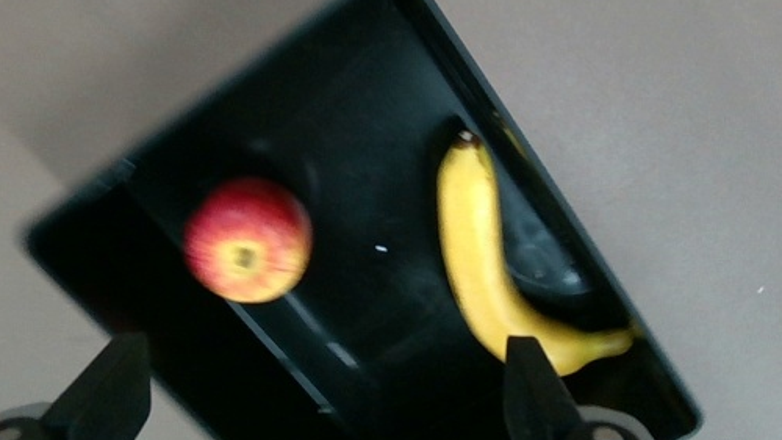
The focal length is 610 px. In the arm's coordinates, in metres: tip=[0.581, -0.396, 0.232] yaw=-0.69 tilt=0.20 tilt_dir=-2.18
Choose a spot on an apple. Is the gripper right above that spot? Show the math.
Apple: pixel (246, 243)
Where the gripper would land: (342, 134)
Gap right in the picture ≈ -0.054 m
Gap up in the picture ≈ -0.047 m
Picture right, in the arm's axes = (cos(yaw), sin(yaw)) = (cos(-0.69), sin(-0.69)) = (0.771, -0.637)
Picture up, in the arm's axes = (-sin(yaw), cos(yaw)) = (0.637, 0.771)
Move = gap right × picture right + gap up × picture up = -0.054 × (0.771, -0.637) + (-0.047) × (0.637, 0.771) = (-0.072, -0.002) m
New position = tip + move = (0.581, -0.396) + (-0.072, -0.002) = (0.509, -0.398) m
Length of the move = √((-0.072)² + (-0.002)²) = 0.072 m
Lined up (within 0.02 m)? 0.072 ≥ 0.02, so no
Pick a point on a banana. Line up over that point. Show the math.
Banana: pixel (496, 313)
Where the gripper would land: (342, 134)
Gap right in the picture ≈ 0.096 m
Gap up in the picture ≈ -0.108 m
Picture right, in the arm's axes = (cos(yaw), sin(yaw)) = (cos(-0.69), sin(-0.69)) = (0.771, -0.637)
Picture up, in the arm's axes = (-sin(yaw), cos(yaw)) = (0.637, 0.771)
Move = gap right × picture right + gap up × picture up = 0.096 × (0.771, -0.637) + (-0.108) × (0.637, 0.771) = (0.005, -0.144) m
New position = tip + move = (0.581, -0.396) + (0.005, -0.144) = (0.586, -0.540) m
Length of the move = √(0.005² + (-0.144)²) = 0.144 m
Lined up already (within 0.02 m)? 0.144 ≥ 0.02, so no
